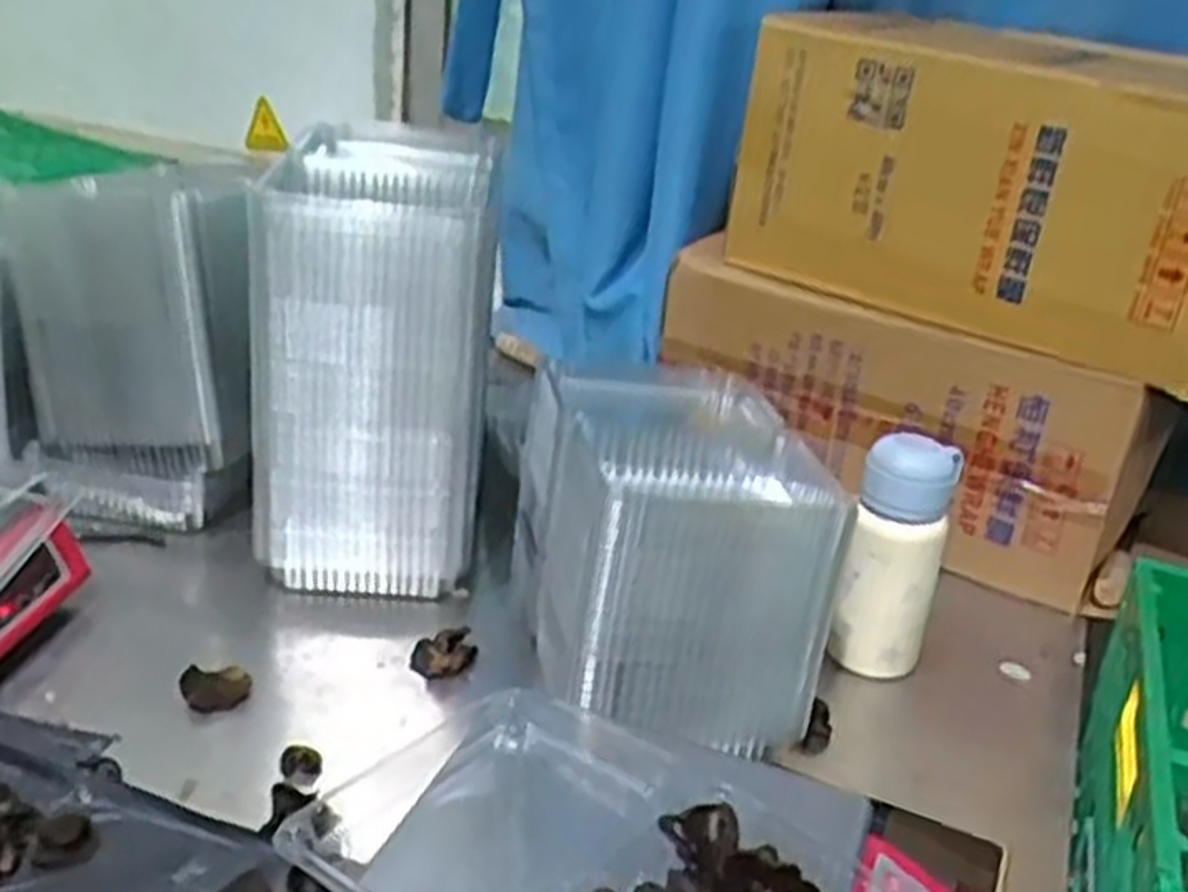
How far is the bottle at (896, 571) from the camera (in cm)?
91.0
